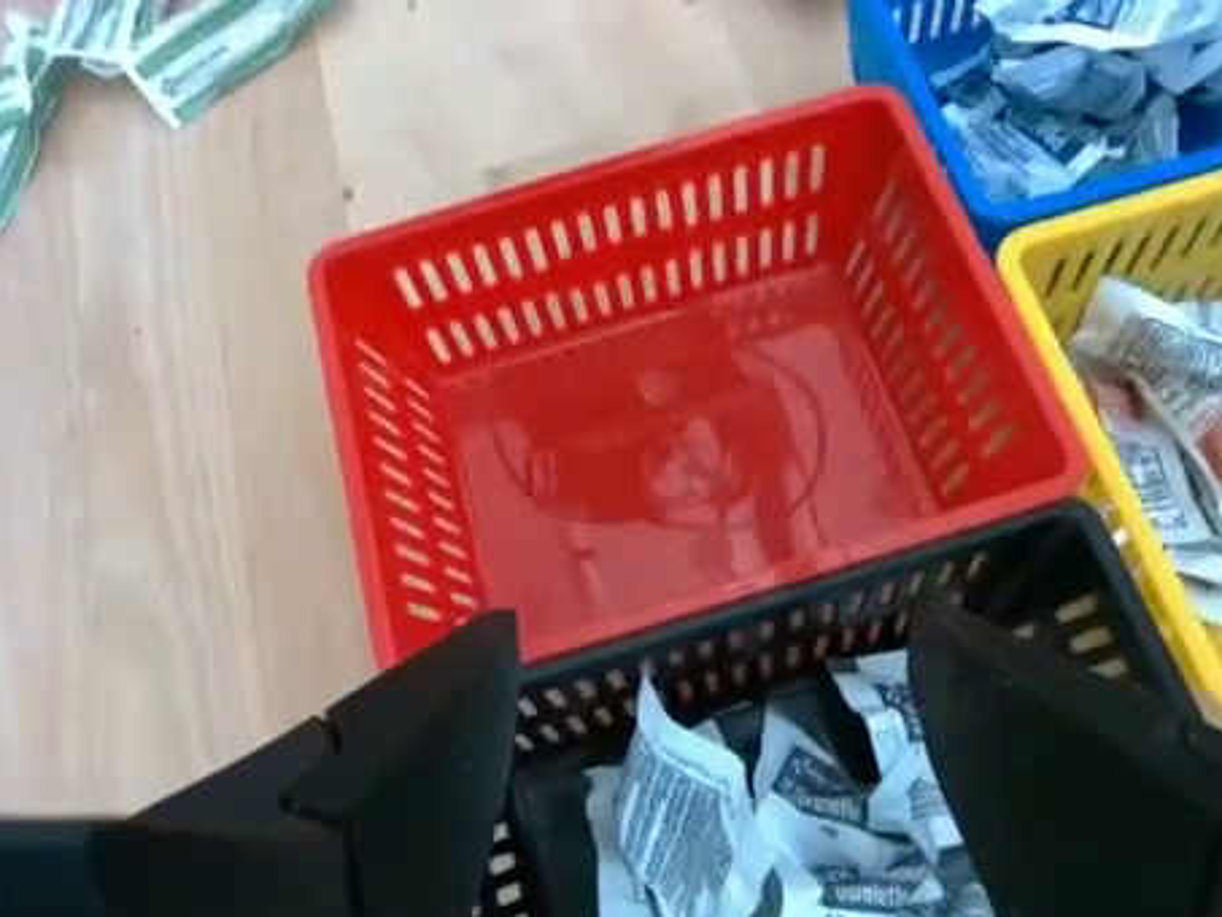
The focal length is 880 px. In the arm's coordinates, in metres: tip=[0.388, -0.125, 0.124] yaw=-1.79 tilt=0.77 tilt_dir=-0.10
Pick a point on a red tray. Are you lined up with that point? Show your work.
Red tray: at (686, 378)
Where the gripper would land if lowered straight down: (723, 750)
Error right in the picture ≈ -0.006 m
Error up in the picture ≈ 0.104 m
Picture right, in the arm's axes = (cos(yaw), sin(yaw)) = (cos(-1.79), sin(-1.79)) = (-0.217, -0.976)
Picture up, in the arm's axes = (-sin(yaw), cos(yaw)) = (0.976, -0.217)
Move = error right · picture right + error up · picture up = -0.006 · (-0.217, -0.976) + 0.104 · (0.976, -0.217) = (0.103, -0.017) m
Target = tip + move = (0.388, -0.125) + (0.103, -0.017) = (0.491, -0.142) m
Distance to move = √(0.103² + (-0.017)²) = 0.104 m
Lined up (within 0.02 m)? 0.104 ≥ 0.02, so no
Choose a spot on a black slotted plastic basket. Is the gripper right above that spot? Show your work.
Black slotted plastic basket: at (1034, 575)
Where the gripper would land if lowered straight down: (723, 750)
Error right in the picture ≈ 0.070 m
Error up in the picture ≈ 0.034 m
Picture right, in the arm's axes = (cos(yaw), sin(yaw)) = (cos(-1.79), sin(-1.79)) = (-0.217, -0.976)
Picture up, in the arm's axes = (-sin(yaw), cos(yaw)) = (0.976, -0.217)
Move = error right · picture right + error up · picture up = 0.070 · (-0.217, -0.976) + 0.034 · (0.976, -0.217) = (0.018, -0.076) m
Target = tip + move = (0.388, -0.125) + (0.018, -0.076) = (0.406, -0.201) m
Distance to move = √(0.018² + (-0.076)²) = 0.078 m
Lined up (within 0.02 m)? 0.078 ≥ 0.02, so no
